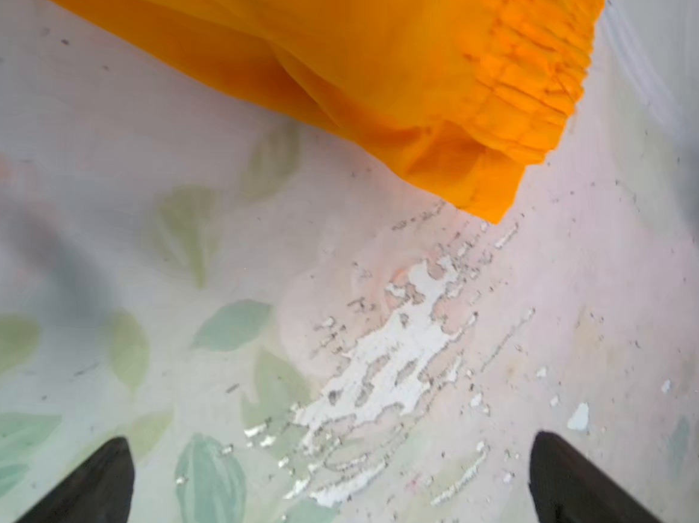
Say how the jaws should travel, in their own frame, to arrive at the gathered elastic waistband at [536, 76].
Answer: Right: 0.068 m / up: 0.066 m / forward: 0.073 m
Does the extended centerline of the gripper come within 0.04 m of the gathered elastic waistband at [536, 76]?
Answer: No
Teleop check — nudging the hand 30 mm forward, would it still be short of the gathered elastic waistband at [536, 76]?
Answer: Yes
